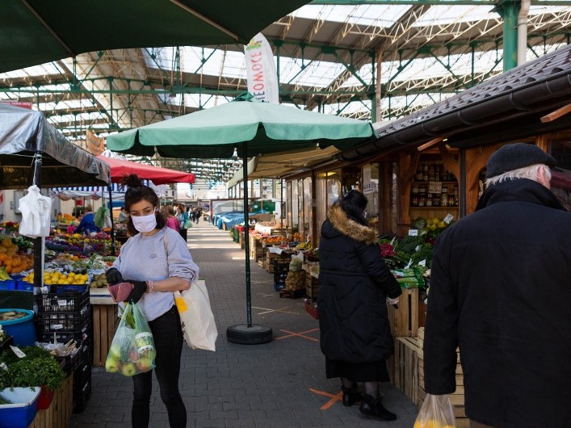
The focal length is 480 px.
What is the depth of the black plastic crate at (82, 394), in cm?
418.8
